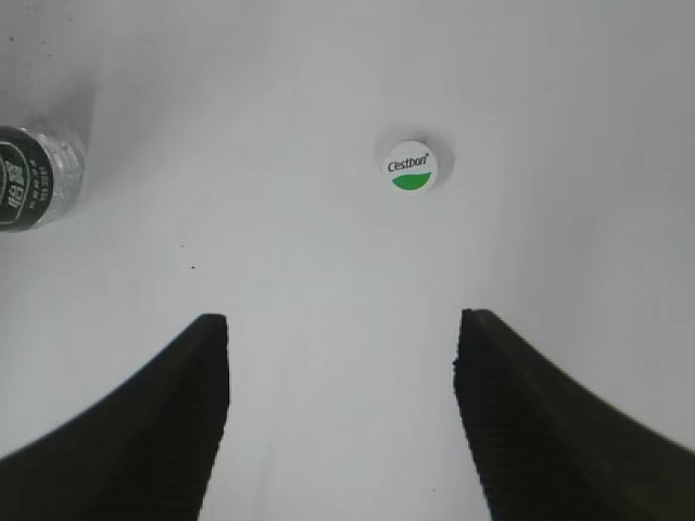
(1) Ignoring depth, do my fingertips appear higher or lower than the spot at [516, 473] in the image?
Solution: Higher
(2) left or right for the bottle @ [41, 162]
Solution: Left
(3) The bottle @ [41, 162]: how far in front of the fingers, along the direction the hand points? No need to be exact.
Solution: Approx. 7 in
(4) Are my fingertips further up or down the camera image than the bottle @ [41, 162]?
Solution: Down
